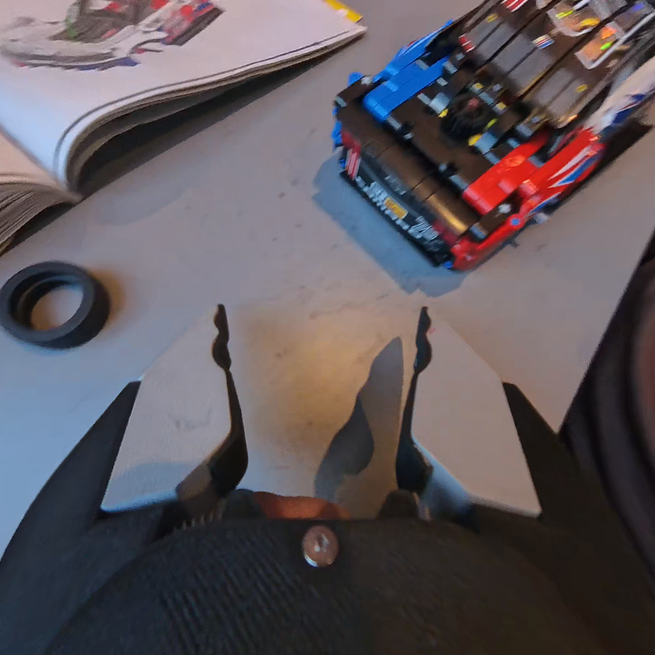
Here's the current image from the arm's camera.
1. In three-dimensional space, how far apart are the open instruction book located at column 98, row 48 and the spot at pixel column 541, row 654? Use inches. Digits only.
12.6
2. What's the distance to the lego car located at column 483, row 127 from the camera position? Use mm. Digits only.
151
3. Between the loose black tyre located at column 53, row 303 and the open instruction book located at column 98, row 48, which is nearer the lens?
loose black tyre
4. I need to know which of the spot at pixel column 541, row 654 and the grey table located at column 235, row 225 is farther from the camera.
grey table located at column 235, row 225
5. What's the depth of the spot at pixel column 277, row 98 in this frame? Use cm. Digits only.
21.9
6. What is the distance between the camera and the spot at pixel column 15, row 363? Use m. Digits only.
0.145
